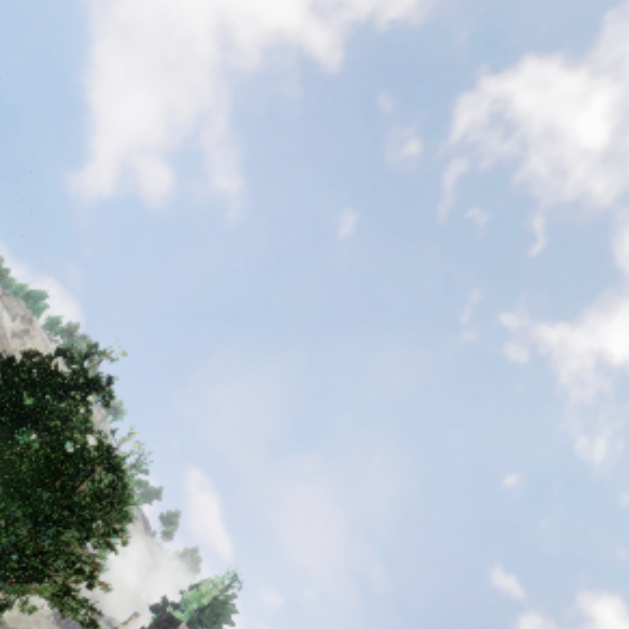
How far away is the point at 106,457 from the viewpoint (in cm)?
1538

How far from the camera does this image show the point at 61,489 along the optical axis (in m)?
14.0

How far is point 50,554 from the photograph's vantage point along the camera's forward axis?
529 inches

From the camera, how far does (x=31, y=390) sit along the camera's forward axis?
2317cm

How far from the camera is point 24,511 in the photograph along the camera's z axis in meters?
15.2
